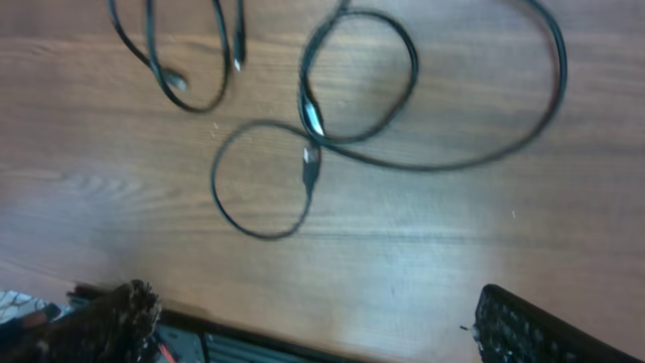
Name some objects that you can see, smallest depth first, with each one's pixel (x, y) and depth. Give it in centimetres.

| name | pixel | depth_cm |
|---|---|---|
| black USB cable | [309, 111] | 29.0 |
| black USB cable | [166, 78] | 32.2 |

